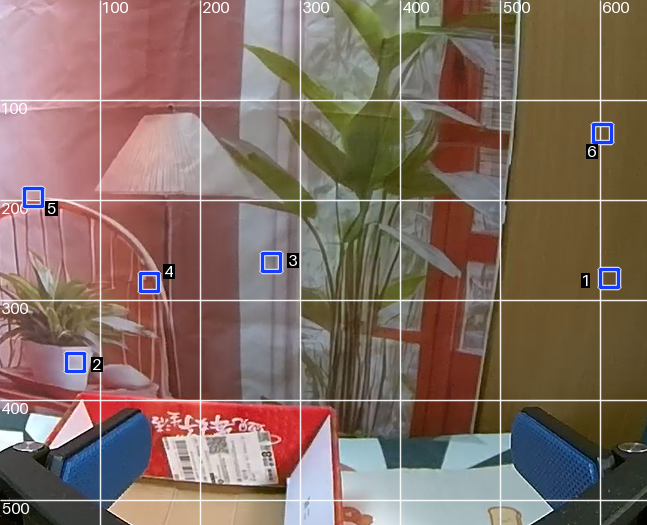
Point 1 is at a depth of 71.7 cm.
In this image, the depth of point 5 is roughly 80.6 cm.
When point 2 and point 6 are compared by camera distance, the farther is point 2.
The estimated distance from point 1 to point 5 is 88.8 cm.
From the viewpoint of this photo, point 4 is 84.6 cm away.
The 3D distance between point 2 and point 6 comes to 91.1 cm.
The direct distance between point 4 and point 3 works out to 19.8 cm.
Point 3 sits 83.3 cm from the camera.
